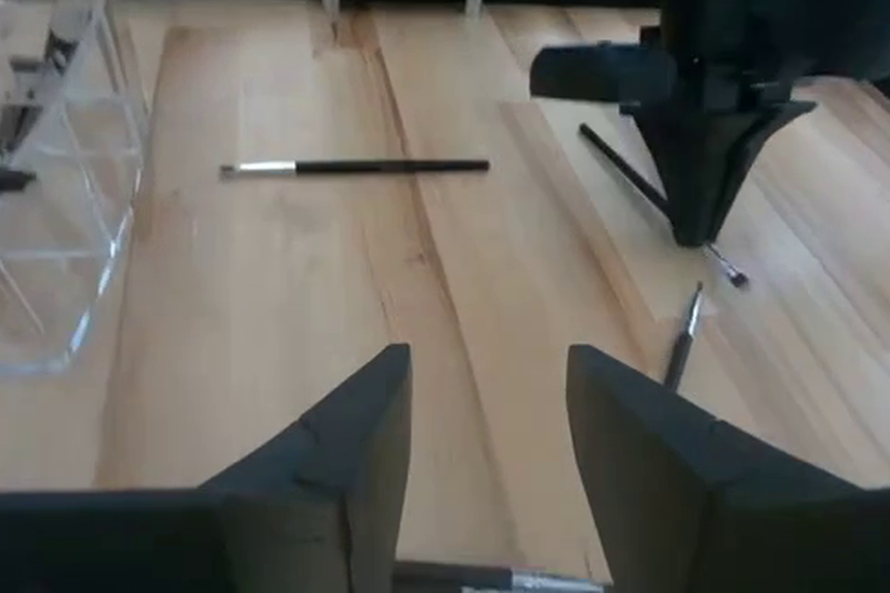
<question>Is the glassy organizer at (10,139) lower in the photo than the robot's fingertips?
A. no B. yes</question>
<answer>A</answer>
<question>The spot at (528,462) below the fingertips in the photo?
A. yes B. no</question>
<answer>A</answer>
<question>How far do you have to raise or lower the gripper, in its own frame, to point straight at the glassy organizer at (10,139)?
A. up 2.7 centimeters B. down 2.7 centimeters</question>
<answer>A</answer>
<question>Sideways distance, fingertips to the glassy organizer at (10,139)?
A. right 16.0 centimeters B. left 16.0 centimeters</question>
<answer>B</answer>
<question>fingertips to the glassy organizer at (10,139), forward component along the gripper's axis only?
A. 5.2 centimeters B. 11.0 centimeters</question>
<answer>B</answer>
